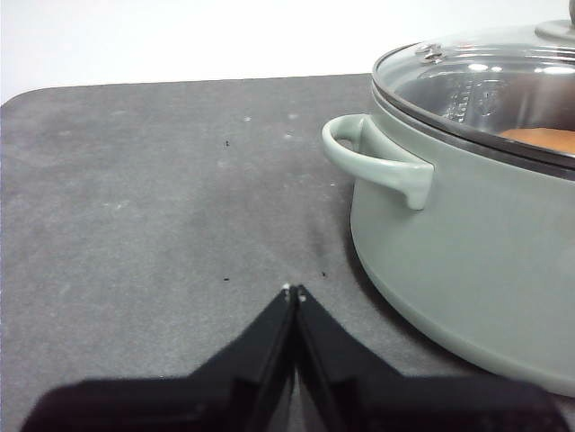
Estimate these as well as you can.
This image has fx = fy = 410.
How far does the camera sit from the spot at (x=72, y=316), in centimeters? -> About 27.1 cm
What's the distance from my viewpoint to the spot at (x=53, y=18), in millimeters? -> About 631 mm
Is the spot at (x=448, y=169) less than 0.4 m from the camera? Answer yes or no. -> Yes
